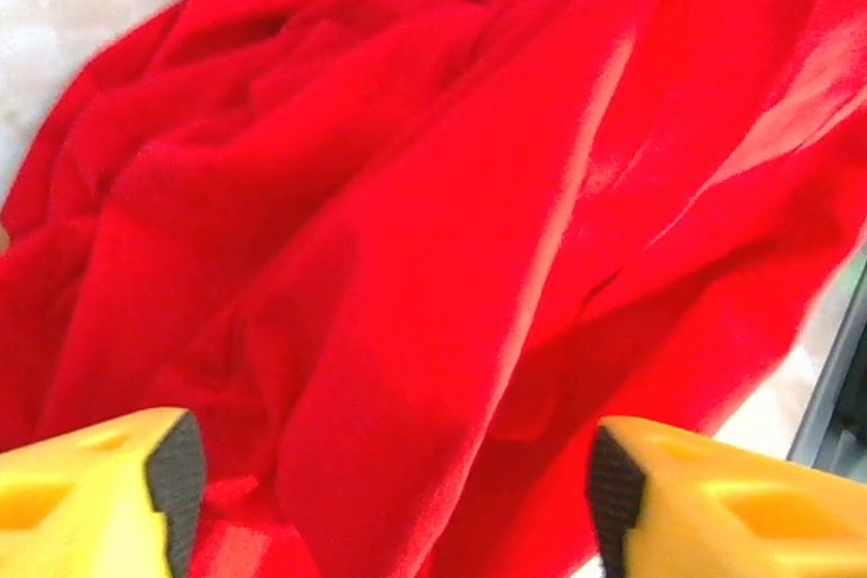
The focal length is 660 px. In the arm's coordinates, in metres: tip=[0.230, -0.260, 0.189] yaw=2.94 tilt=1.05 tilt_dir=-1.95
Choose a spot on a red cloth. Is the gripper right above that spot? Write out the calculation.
Red cloth: pixel (417, 217)
Going straight down, the gripper lands at: (247, 553)
Offset right in the picture ~ 0.002 m
Offset up in the picture ~ 0.035 m
Picture right, in the arm's axes = (cos(yaw), sin(yaw)) = (cos(2.94), sin(2.94)) = (-0.980, 0.200)
Picture up, in the arm's axes = (-sin(yaw), cos(yaw)) = (-0.200, -0.980)
Move = offset right * picture right + offset up * picture up = 0.002 * (-0.980, 0.200) + 0.035 * (-0.200, -0.980) = (-0.009, -0.034) m
Goal = tip + move = (0.230, -0.260) + (-0.009, -0.034) = (0.221, -0.294) m
Length of the move = sqrt((-0.009)**2 + (-0.034)**2) = 0.035 m
Lined up (within 0.02 m)? 0.035 >= 0.02, so no
